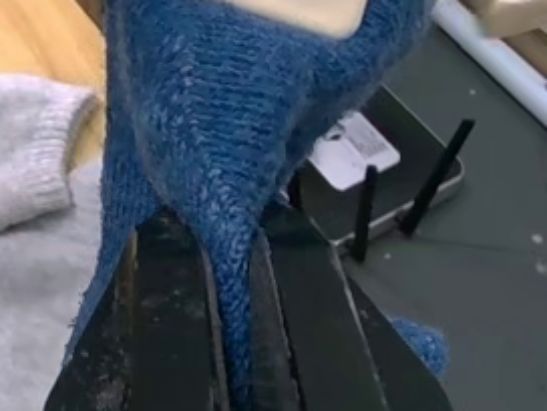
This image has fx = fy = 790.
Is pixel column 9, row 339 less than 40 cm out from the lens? yes
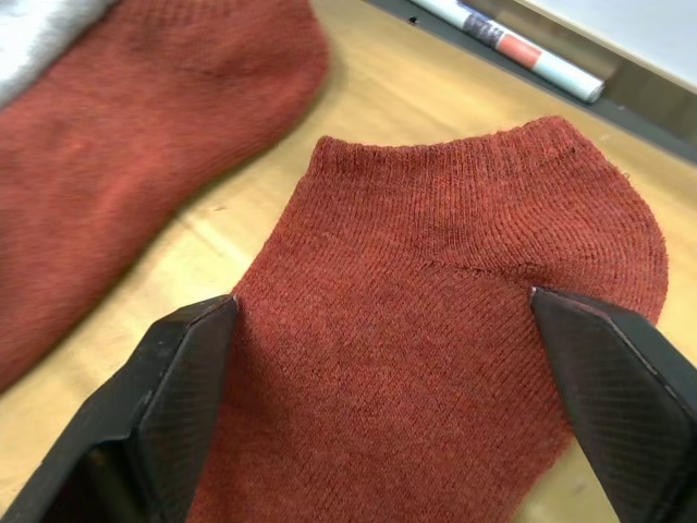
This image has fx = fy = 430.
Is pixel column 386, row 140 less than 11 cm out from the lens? no
